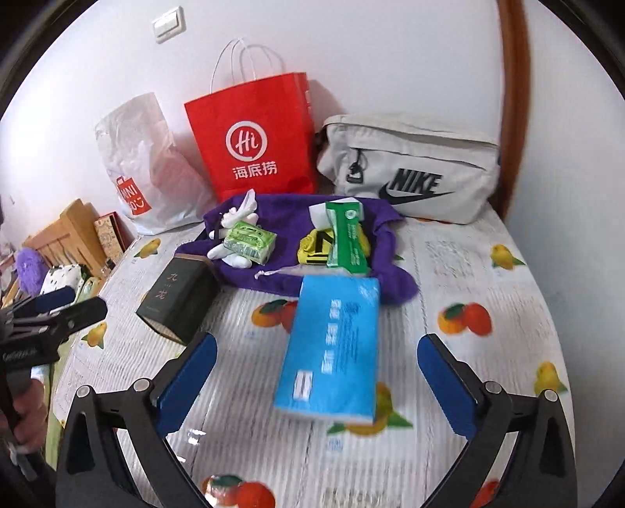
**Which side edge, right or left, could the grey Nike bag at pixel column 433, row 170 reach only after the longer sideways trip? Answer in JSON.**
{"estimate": "left"}

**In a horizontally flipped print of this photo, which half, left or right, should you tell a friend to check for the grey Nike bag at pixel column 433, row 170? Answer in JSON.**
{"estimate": "left"}

